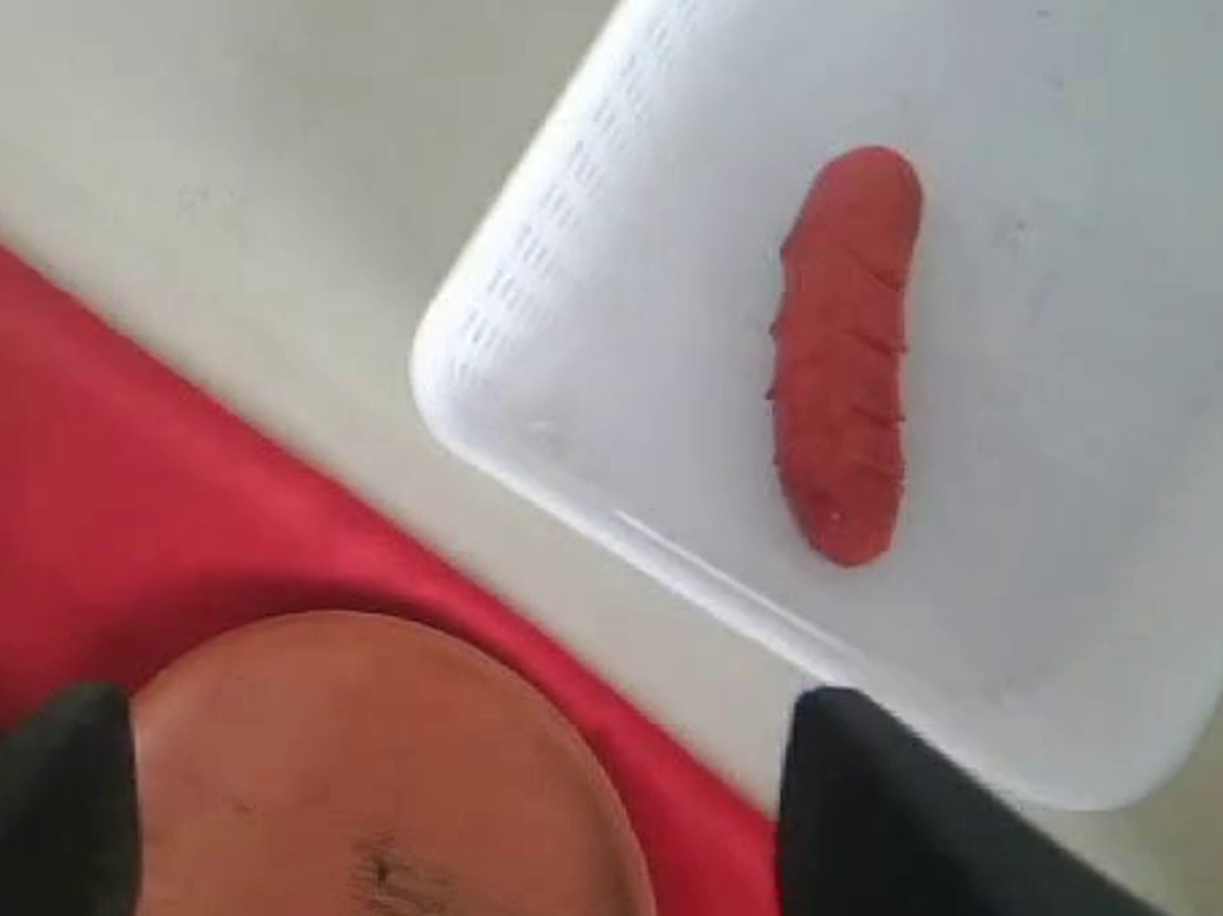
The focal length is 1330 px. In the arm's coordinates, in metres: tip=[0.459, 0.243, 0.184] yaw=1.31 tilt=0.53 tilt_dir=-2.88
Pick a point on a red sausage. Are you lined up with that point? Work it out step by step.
Red sausage: pixel (851, 241)
Spot straight below the gripper: (684, 637)
Error right in the picture ≈ 0.039 m
Error up in the picture ≈ 0.091 m
Picture right, in the arm's axes = (cos(yaw), sin(yaw)) = (cos(1.31), sin(1.31)) = (0.258, 0.966)
Picture up, in the arm's axes = (-sin(yaw), cos(yaw)) = (-0.966, 0.258)
Move = error right * picture right + error up * picture up = 0.039 * (0.258, 0.966) + 0.091 * (-0.966, 0.258) = (-0.078, 0.061) m
Goal = tip + move = (0.459, 0.243) + (-0.078, 0.061) = (0.381, 0.304) m
Distance to move = sqrt((-0.078)^2 + 0.061^2) = 0.099 m
Lined up (within 0.02 m)? 0.099 >= 0.02, so no
